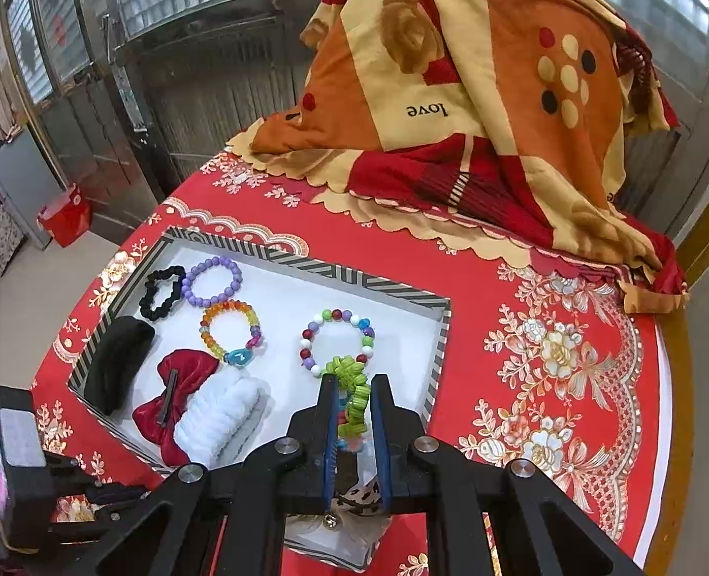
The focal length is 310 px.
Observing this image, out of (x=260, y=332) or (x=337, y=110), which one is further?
(x=337, y=110)

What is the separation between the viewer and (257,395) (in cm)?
22.4

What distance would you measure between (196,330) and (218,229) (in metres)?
0.149

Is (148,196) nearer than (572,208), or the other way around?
(572,208)

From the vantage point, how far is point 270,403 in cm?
24.5

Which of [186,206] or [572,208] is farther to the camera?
[186,206]

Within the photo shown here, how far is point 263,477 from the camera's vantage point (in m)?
0.061

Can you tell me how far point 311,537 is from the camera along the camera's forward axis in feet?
0.581

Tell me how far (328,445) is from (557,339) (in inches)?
11.66

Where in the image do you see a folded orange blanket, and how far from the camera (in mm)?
(472, 97), 344 mm

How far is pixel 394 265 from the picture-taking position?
1.093 feet

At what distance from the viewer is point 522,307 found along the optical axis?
30.0 centimetres

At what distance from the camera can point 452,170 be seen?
1.277 ft

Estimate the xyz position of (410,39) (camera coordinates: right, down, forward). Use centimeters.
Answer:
(7.9, -34.7, 33.1)

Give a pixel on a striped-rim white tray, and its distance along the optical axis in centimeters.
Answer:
(439,346), 24.7 centimeters

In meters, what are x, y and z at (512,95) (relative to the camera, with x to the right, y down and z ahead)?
(0.212, -0.263, 0.325)

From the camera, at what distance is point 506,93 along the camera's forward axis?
0.325m

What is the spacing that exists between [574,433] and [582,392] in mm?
45

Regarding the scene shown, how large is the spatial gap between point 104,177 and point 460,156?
1.745 metres

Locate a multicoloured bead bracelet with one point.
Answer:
[337, 337]
